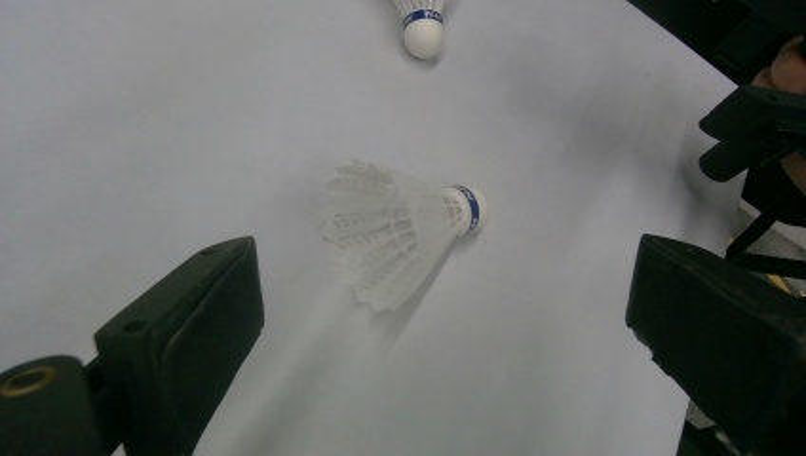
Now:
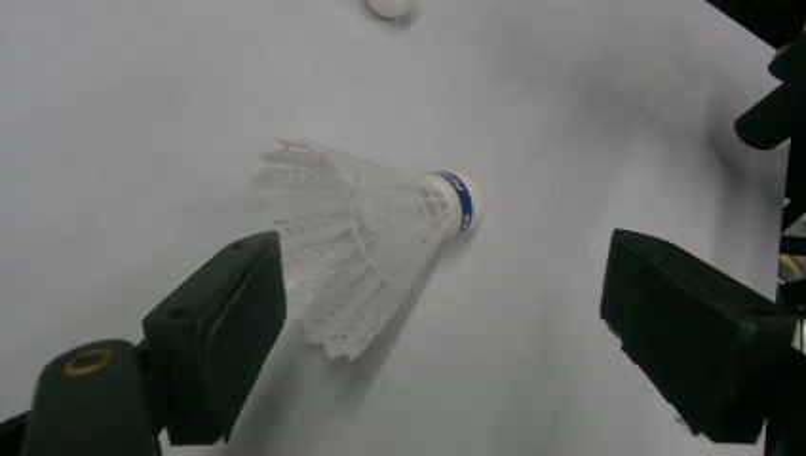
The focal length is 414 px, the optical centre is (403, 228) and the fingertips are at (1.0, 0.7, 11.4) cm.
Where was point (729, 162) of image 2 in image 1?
[694, 188]
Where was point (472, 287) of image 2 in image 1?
[476, 272]
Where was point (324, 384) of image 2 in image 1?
[367, 330]
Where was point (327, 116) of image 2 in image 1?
[373, 137]
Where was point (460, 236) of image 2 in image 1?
[469, 233]
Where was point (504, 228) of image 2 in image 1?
[503, 230]
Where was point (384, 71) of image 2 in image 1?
[416, 101]
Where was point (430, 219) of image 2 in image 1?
[450, 219]
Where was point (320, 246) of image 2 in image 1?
[367, 234]
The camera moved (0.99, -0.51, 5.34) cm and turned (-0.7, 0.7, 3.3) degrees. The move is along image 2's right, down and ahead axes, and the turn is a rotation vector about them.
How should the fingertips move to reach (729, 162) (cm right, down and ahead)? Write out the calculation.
Same point in image 1: (694, 188)
Lens distortion: small
Without the rotation = (694, 188) rotated by (0.7, -0.7, -3.3) degrees = (684, 167)
Disparity in x = 684 - 729 = -45 px
Pixels from centre = 684 - 403 = 281 px
Depth = (focal length * move right - pixels from centre * move ahead) / disparity = (414 * 0.99 - 281 * 5.34) / (-45) = (409.86 - 1500.54) / (-45) = -1090.68 / (-45) = 24.2 cm
Right of the camera = (x - centre x) * depth / focal length = (729 - 403) * 24.2 / 414 = 19.1 cm
Down from the camera = (y - centre y) * depth / focal length = (162 - 228) * 24.2 / 414 = -3.9 cm
Offset = (right, down, depth) - fingertips = (19.1, -3.9, 24.2) - (1.0, 0.7, 11.4) = (18.1, -4.6, 12.8) cm
Between the fingers? no
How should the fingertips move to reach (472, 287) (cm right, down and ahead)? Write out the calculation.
Same point in image 1: (476, 272)
Lens distortion: small
Without the rotation = (476, 272) rotated by (0.7, -0.7, -3.3) degrees = (473, 263)
Disparity in y = 263 - 287 = -24 px
Pixels from centre = 263 - 228 = 35 px
Depth = (focal length * move down - pixels from centre * move ahead) / disparity = (414 * (-0.51) - 35 * 5.34) / (-24) = (-211.14 - 186.9) / (-24) = -398.04 / (-24) = 16.6 cm
Right of the camera = (x - centre x) * depth / focal length = (472 - 403) * 16.6 / 414 = 2.8 cm
Down from the camera = (y - centre y) * depth / focal length = (287 - 228) * 16.6 / 414 = 2.4 cm
Offset = (right, down, depth) - fingertips = (2.8, 2.4, 16.6) - (1.0, 0.7, 11.4) = (1.8, 1.7, 5.2) cm
Between the fingers? no
